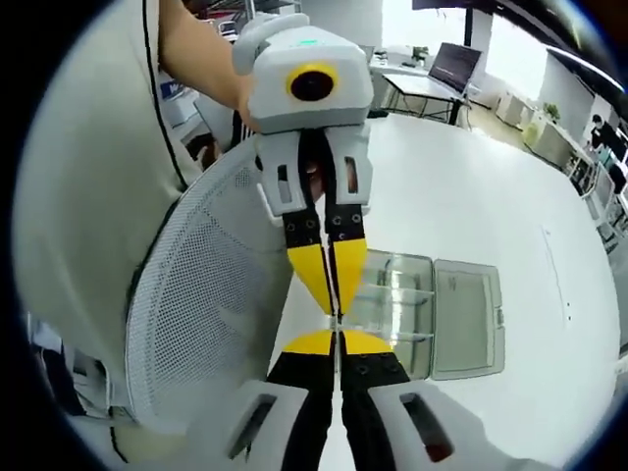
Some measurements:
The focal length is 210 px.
I wonder if the spot at (203, 166) is further away from the camera than the spot at (243, 354).
yes
I wonder if the spot at (443, 189) is further away from the camera than the spot at (240, 287).
yes
I wonder if the spot at (424, 126) is further away from the camera than the spot at (329, 124).
yes
how far is the spot at (240, 287) from the spot at (329, 124) in real life
approximately 256 mm
